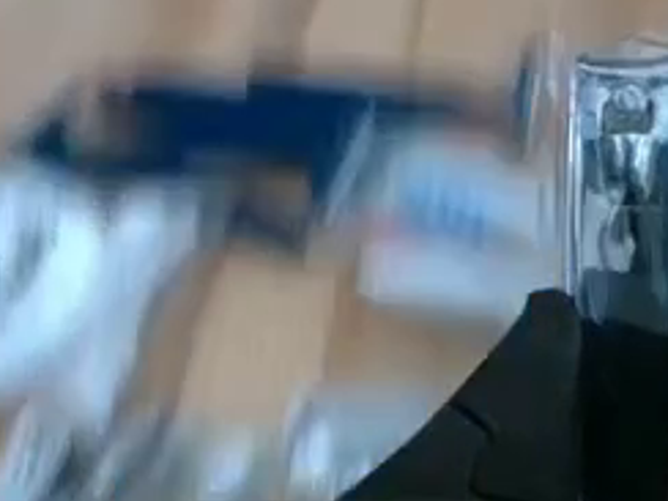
which farther the surface at 379,360 vs the surface at 521,36	the surface at 521,36
the silvery packet located at 620,173 z-depth	9.6 cm
range the surface at 521,36 to the silvery packet located at 620,173	29.1 cm
